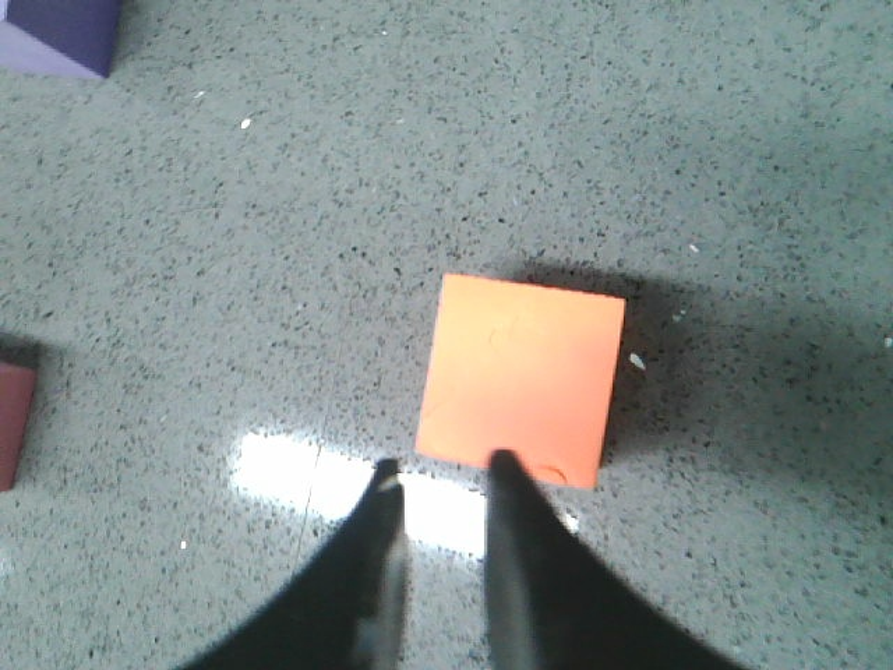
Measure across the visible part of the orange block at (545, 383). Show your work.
Real size: about 5.8 cm
Opposite edges: (430, 364), (610, 394)
Apparent size = sqrt((610 - 430)^2 + (394 - 364)^2) = 182 px
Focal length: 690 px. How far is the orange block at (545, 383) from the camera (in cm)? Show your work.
Distance from the camera = focal length * real size / apparent size = 690 * 5.8 / 182 = 22.0 cm
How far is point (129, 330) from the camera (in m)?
0.320
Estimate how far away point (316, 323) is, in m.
0.300
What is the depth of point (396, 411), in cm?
28.8
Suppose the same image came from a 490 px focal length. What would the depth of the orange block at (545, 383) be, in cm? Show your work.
Distance from the camera = focal length * real size / apparent size = 490 * 5.8 / 182 = 15.6 cm
